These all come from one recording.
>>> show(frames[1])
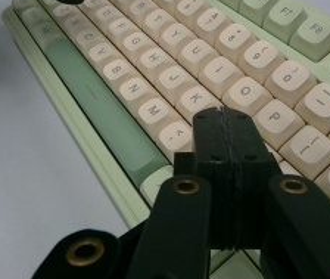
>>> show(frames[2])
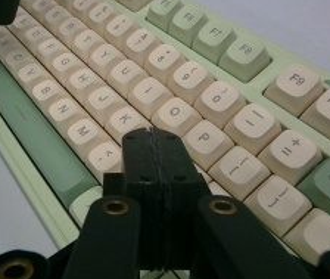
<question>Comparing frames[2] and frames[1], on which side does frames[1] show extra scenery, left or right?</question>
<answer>Left.</answer>
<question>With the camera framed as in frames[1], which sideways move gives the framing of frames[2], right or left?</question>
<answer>Right.</answer>
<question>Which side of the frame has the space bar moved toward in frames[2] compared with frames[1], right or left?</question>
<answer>Left.</answer>
